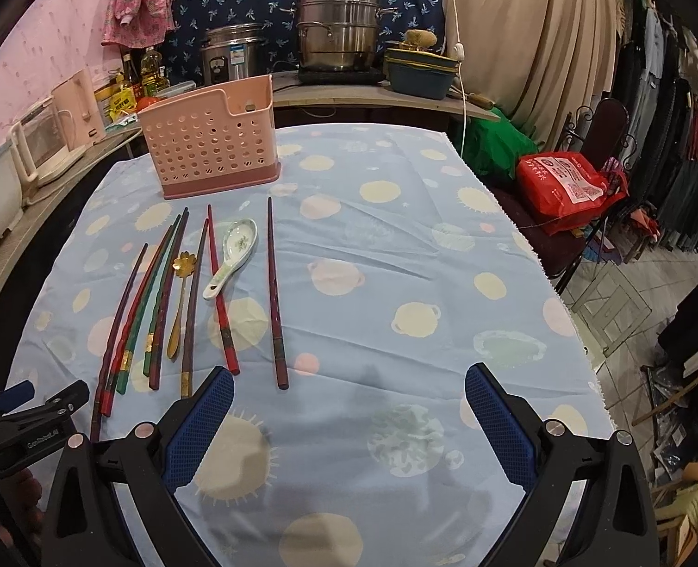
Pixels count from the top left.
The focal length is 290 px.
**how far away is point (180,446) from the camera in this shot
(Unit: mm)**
Roughly 63 millimetres

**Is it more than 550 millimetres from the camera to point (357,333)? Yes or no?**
No

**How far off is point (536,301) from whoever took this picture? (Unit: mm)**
Roughly 243 millimetres

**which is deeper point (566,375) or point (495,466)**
Point (566,375)

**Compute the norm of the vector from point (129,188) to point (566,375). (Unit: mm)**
Roughly 684 millimetres

